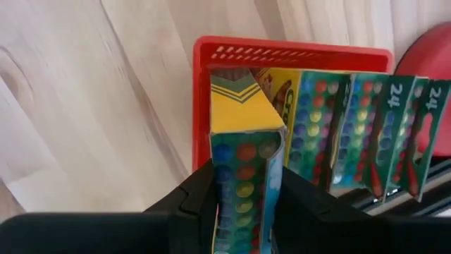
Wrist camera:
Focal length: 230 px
offset fingertips→the red basket @ x=223, y=52, gripper frame, all three axes
1.1 cm left, 4.9 cm up and 6.5 cm forward

